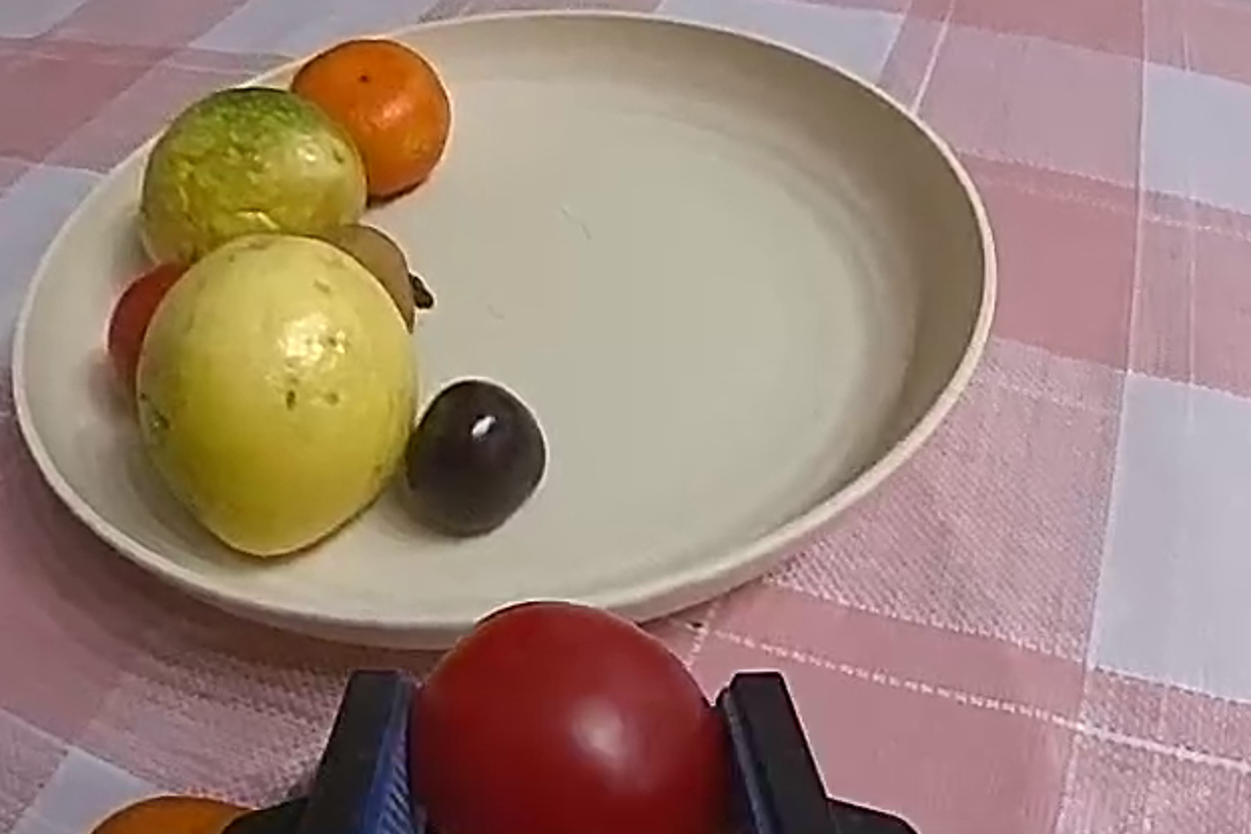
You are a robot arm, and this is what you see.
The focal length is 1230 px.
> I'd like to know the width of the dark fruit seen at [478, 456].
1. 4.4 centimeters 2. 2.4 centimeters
2
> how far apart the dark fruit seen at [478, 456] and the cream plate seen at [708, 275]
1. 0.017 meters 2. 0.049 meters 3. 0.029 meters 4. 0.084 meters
4
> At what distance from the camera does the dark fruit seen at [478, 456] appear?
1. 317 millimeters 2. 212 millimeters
2
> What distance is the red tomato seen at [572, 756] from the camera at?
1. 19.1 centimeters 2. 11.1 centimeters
2
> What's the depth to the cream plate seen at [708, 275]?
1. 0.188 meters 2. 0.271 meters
2
